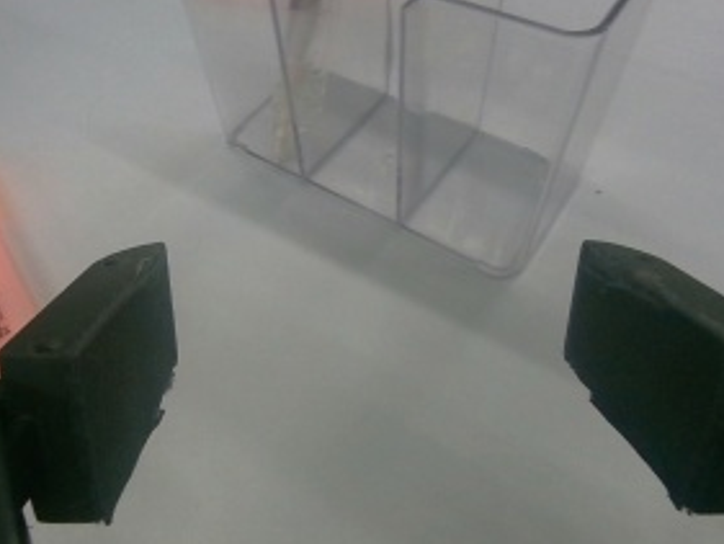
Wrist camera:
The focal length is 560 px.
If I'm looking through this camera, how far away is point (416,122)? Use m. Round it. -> Approximately 0.15 m.
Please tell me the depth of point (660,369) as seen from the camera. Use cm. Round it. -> The depth is 8 cm.
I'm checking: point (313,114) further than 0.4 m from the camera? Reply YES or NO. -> NO
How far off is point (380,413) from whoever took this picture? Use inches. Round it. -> About 6 in.
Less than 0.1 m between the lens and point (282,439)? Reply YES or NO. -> NO
